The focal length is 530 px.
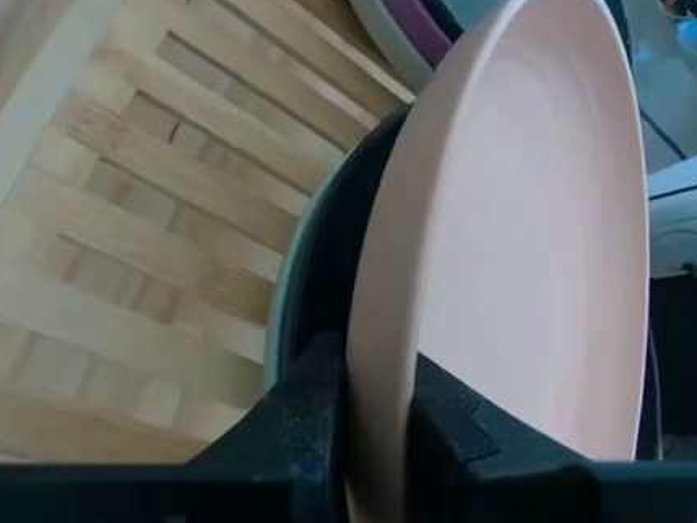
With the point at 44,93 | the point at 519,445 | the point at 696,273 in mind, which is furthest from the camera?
the point at 696,273

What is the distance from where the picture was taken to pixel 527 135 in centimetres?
16.6

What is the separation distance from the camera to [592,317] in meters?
0.206

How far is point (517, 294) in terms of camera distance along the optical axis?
0.170m

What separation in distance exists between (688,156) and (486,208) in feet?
11.873

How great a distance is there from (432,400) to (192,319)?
0.333 feet

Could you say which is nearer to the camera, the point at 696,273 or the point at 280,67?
the point at 280,67

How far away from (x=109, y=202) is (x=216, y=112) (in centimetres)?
5.1

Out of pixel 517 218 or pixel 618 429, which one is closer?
pixel 517 218

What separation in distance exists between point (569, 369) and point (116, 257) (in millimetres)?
160

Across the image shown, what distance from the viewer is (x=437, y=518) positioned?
72mm

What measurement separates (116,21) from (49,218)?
0.071m

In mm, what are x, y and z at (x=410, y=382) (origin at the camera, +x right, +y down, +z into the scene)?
(9, 18, 80)

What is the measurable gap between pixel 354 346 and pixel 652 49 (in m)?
3.855

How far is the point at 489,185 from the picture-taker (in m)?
0.157

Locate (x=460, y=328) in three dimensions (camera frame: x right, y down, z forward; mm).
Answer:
(30, 18, 145)

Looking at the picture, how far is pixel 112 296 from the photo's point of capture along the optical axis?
0.477 feet

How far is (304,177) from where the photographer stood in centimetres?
19.8

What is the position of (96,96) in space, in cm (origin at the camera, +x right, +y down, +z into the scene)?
(-7.7, -5.0, 15.6)

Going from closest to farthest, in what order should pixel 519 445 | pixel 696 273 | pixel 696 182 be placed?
pixel 519 445 < pixel 696 273 < pixel 696 182

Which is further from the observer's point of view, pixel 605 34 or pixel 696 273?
pixel 696 273

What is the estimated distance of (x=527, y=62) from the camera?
5.96 inches

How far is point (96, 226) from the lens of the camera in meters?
0.147
